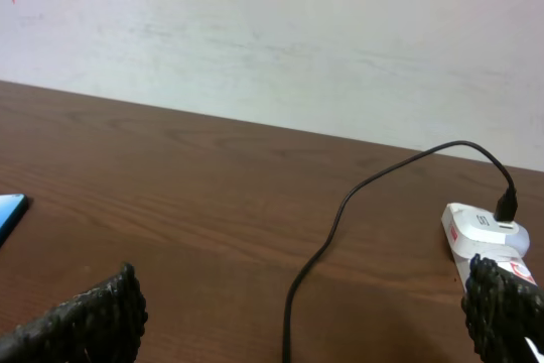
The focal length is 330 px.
(1) The gripper needs to line up with the phone at (x=2, y=208); what side-to-side move does that take?
Solution: Probably 317 mm to the left.
(2) Distance from the jaw tips to the phone at (x=2, y=208) along the approach axis?
Solution: About 227 mm along the axis.
